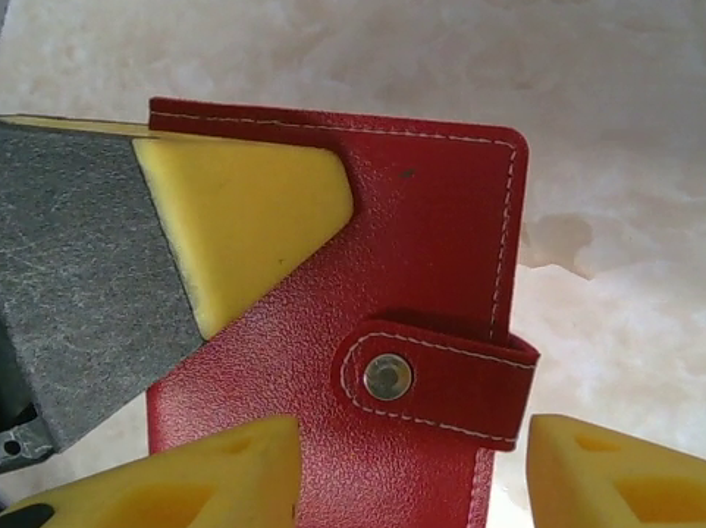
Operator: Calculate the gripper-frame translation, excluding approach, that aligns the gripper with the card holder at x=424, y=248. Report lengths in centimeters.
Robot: right: 0.3 centimetres / up: 1.6 centimetres
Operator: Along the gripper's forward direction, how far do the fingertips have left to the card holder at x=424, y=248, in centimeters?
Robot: 3.7 centimetres
